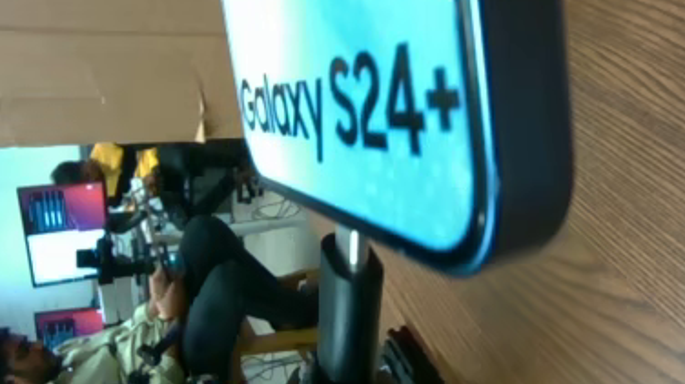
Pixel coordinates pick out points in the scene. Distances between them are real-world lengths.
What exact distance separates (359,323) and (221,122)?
0.78 metres

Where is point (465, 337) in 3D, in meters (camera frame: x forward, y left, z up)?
(0.468, -0.098, -0.115)

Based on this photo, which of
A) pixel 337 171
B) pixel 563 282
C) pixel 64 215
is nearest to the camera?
pixel 337 171

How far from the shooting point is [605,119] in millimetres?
324

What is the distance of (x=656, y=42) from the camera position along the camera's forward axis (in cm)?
29.0

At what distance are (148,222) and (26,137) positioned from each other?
211.4 centimetres

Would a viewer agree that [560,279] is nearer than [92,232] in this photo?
Yes

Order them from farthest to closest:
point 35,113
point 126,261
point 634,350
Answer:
1. point 126,261
2. point 35,113
3. point 634,350

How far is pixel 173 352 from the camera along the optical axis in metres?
1.91

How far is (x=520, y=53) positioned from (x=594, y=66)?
32.2 cm

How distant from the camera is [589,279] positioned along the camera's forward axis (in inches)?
13.62

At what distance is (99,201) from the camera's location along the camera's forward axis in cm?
313.3

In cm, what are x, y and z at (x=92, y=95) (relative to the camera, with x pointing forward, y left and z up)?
(76.4, 32.0, 12.4)

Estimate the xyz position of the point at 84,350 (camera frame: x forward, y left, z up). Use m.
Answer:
(2.133, 0.914, -0.563)

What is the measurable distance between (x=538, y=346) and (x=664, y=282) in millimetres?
114

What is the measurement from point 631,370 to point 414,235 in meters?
0.33

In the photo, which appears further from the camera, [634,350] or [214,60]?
[214,60]

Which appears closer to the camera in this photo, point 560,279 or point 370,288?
point 370,288

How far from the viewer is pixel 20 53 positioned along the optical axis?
718mm

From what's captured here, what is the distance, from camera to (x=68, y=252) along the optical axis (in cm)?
316.9

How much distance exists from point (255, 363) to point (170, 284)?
44.3 cm

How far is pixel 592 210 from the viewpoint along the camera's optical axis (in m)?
0.34

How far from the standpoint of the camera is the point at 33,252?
311.6 centimetres
